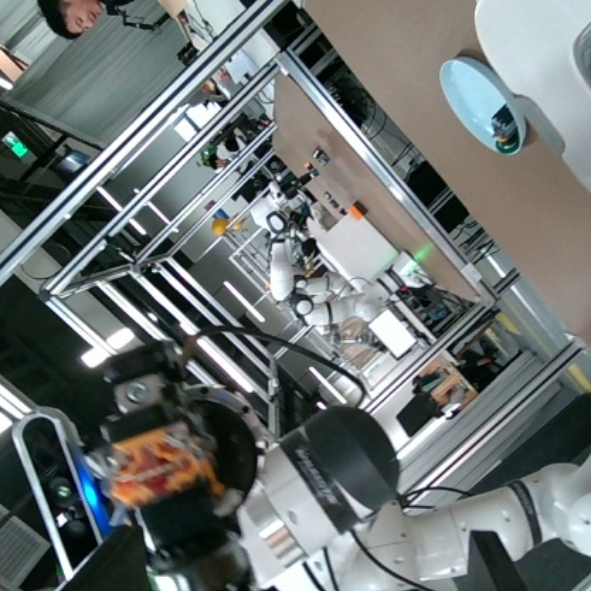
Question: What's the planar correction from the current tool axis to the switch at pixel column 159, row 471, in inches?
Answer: It's 3.7 in to the left and 1.2 in down.

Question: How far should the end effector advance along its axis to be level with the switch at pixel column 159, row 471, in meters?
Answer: Close to 0.143 m.

